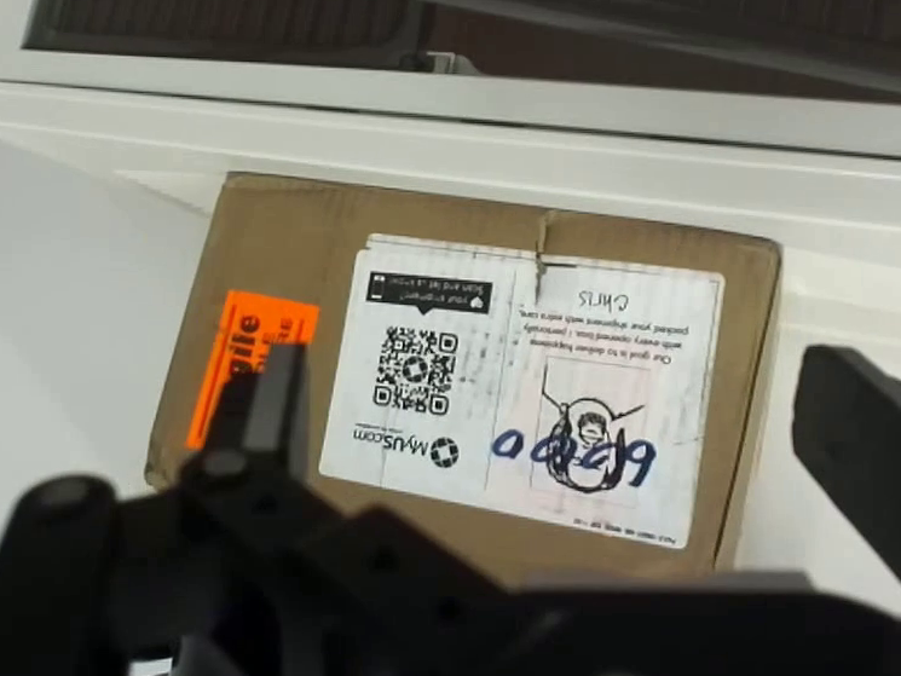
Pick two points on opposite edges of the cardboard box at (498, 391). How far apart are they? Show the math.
Physical span ~ 24.7 cm
Endpoints: (175, 348), (759, 427)
Span in the image = sqrt((759 - 175)**2 + (427 - 348)**2) = 589 px
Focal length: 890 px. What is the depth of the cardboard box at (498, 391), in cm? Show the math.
Distance = focal length * physical span / span in the image = 890 * 24.7 / 589 = 37.3 cm
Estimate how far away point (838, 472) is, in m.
0.146
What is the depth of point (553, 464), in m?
0.335
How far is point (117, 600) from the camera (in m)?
0.102
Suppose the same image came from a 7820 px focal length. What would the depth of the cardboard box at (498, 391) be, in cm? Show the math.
Distance = focal length * physical span / span in the image = 7820 * 24.7 / 589 = 327.9 cm
